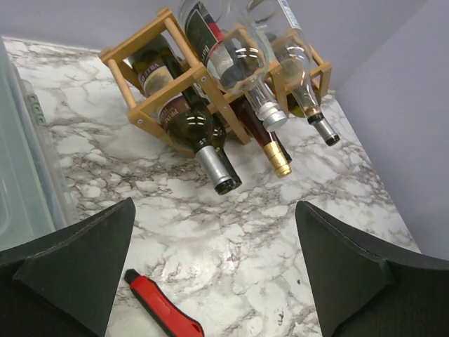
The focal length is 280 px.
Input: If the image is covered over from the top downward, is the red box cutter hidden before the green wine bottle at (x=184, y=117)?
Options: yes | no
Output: no
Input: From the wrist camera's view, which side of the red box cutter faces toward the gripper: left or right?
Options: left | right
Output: right
